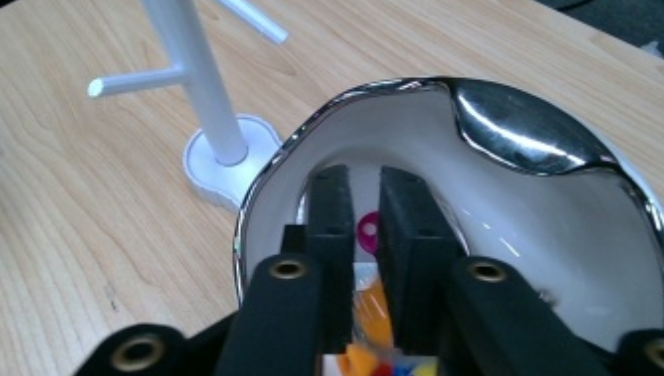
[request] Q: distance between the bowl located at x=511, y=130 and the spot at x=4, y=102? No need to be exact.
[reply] 0.37 m
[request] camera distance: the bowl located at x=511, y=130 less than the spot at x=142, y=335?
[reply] No
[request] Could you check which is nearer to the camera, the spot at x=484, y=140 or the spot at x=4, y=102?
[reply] The spot at x=484, y=140
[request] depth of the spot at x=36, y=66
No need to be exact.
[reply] 0.34 m
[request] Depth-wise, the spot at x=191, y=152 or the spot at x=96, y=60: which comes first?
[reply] The spot at x=191, y=152
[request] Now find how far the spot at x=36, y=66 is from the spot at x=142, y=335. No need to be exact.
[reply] 0.37 m
